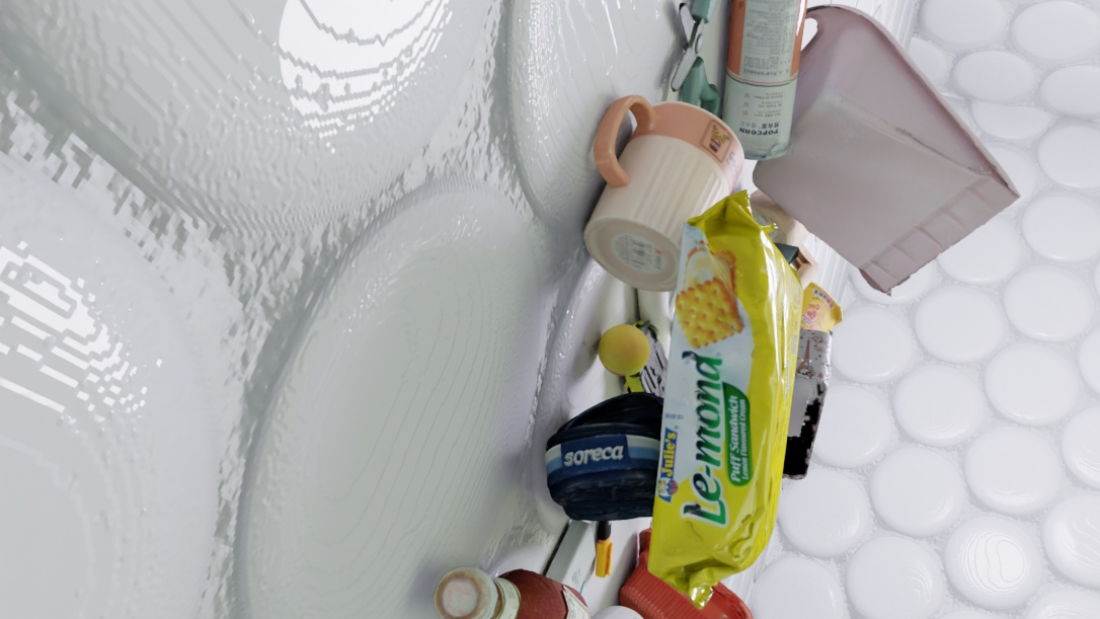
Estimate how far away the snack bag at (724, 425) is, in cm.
61.3
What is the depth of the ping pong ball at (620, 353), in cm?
71.8
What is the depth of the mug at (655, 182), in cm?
63.5
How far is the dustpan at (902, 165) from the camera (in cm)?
96.6
